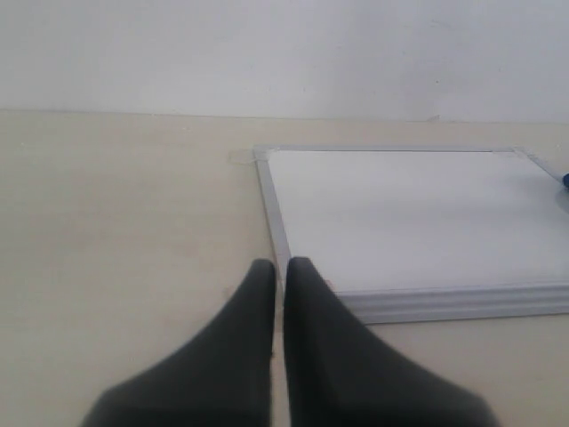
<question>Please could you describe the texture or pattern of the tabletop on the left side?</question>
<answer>The tabletop looks smooth and pale, with a faint wood-like grain.</answer>
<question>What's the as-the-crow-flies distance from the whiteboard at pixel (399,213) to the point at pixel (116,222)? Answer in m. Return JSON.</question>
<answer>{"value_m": 0.292}</answer>
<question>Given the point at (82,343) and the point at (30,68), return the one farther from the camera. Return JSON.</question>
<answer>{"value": "point at (30,68)"}</answer>
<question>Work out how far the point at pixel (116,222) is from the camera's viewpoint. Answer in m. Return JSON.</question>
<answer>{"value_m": 0.435}</answer>
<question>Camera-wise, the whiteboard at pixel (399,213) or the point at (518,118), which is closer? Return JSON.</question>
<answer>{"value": "whiteboard at pixel (399,213)"}</answer>
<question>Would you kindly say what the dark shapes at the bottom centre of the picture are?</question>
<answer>They appear to be the two dark fingers of the gripper.</answer>
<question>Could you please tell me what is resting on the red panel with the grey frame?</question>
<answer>The framed panel is actually white rather than red, and its surface looks empty apart from something dark blue at the right edge of the picture.</answer>
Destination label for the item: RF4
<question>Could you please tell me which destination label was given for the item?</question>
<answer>The destination label given for the item is RF4.</answer>
